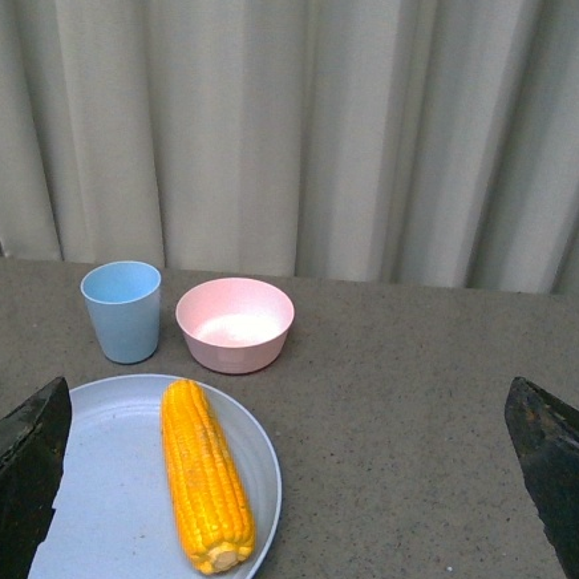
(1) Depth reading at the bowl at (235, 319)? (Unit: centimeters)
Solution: About 58.9 cm.
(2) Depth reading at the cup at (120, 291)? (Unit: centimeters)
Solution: About 55.1 cm.
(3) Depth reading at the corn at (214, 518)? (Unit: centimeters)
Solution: About 33.4 cm.
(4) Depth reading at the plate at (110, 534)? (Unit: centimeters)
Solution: About 37.4 cm.
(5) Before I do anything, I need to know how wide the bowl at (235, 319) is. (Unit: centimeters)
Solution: About 11.3 cm.
